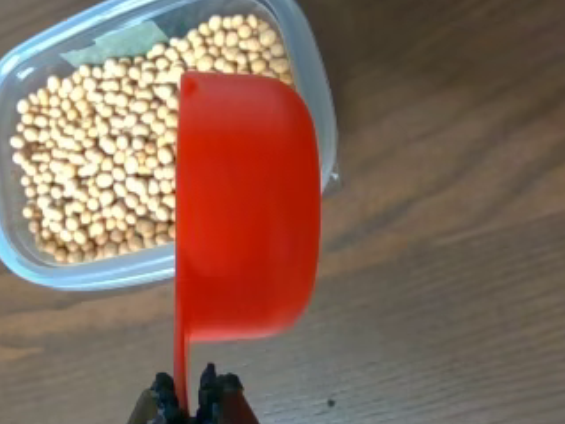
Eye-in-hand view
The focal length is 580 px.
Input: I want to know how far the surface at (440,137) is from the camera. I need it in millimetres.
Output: 279 mm
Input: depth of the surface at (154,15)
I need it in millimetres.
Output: 246 mm
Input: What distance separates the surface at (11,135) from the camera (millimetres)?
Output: 258 mm
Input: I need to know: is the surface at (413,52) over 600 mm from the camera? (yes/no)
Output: no
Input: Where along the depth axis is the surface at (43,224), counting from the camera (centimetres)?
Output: 25.3 cm
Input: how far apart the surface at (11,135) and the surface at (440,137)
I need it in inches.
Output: 7.9 in
